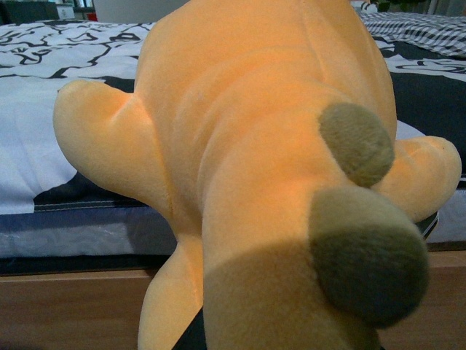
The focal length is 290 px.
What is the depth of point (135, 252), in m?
0.242
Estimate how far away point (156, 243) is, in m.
0.238
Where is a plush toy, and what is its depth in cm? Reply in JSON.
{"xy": [209, 149], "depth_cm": 8.0}
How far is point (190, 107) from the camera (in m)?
0.093
